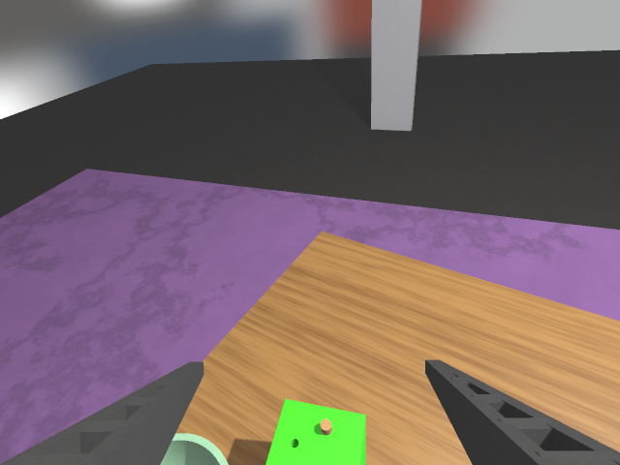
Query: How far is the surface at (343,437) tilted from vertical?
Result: Approx. 90°
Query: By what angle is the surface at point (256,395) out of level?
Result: Approx. 0°
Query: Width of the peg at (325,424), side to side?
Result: Approx. 0.7 centimeters
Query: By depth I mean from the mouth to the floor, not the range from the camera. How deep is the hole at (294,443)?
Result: Approx. 0.8 centimeters
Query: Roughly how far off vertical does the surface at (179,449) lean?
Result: Approx. 4°
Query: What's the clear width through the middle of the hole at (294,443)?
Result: Approx. 0.5 centimeters
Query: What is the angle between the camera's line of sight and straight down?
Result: Approx. 52°
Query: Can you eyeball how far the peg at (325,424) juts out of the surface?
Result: Approx. 0.7 centimeters
